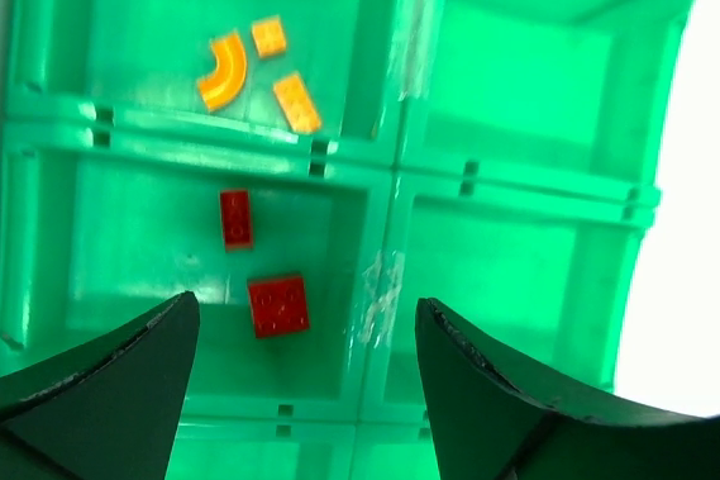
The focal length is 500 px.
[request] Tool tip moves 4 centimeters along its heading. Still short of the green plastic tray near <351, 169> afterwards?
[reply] Yes.
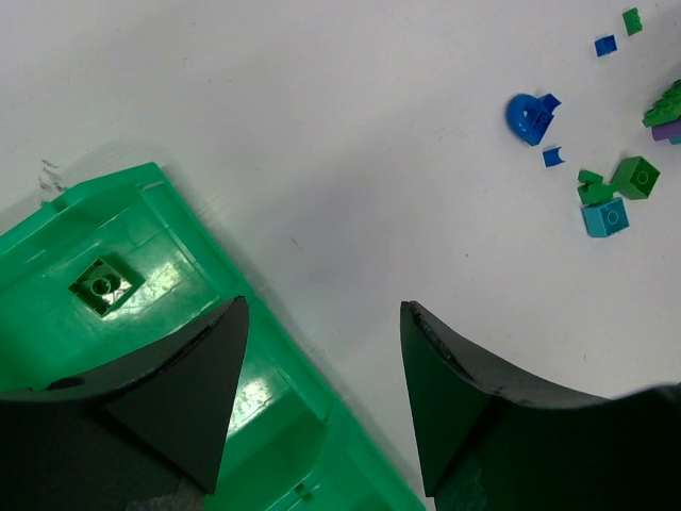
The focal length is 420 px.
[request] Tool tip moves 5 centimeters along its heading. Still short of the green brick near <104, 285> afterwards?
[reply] Yes.
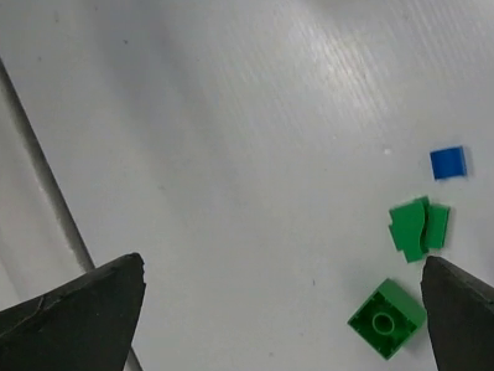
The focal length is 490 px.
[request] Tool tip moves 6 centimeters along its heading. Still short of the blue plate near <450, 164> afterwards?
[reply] Yes.
